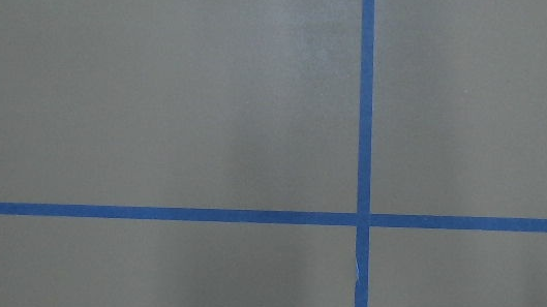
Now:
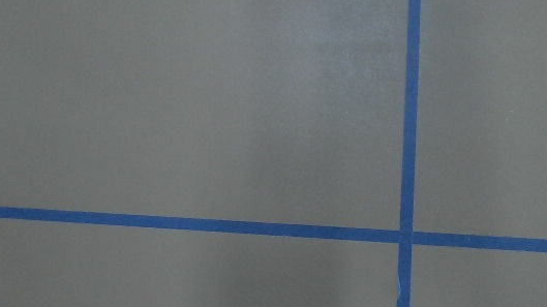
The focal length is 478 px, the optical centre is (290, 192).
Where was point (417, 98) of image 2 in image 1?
[372, 80]
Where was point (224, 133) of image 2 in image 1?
[178, 119]
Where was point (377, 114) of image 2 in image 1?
[333, 96]
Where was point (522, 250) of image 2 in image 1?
[478, 229]
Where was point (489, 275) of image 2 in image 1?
[446, 255]
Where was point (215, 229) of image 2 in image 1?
[170, 218]
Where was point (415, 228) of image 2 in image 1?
[372, 211]
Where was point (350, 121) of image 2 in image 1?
[305, 104]
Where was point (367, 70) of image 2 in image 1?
[322, 52]
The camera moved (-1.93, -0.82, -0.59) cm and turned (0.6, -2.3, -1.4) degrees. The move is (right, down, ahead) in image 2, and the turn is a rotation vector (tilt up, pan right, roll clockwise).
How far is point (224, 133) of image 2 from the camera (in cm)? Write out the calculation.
Match in image 1: (178, 119)
Lens distortion: small
Corrected for the turn = (178, 119) rotated by (-0.6, 2.3, 1.4) degrees = (200, 122)
Parallax in x = 200 - 224 = -24 px
Pixels from centre = 200 - 290 = -90 px
Depth = (focal length * move right - pixels from centre * move ahead) / parallax = (478 * (-1.93) - (-90) * (-0.59)) / (-24) = (-922.54 - 53.1) / (-24) = -975.64 / (-24) = 40.7 cm
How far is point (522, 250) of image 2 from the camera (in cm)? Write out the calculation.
Match in image 1: (478, 229)
Lens distortion: small
Corrected for the turn = (478, 229) rotated by (-0.6, 2.3, 1.4) degrees = (500, 240)
Parallax in x = 500 - 522 = -22 px
Pixels from centre = 500 - 290 = 210 px
Depth = (focal length * move right - pixels from centre * move ahead) / parallax = (478 * (-1.93) - 210 * (-0.59)) / (-22) = (-922.54 - (-123.9)) / (-22) = -798.64 / (-22) = 36.3 cm
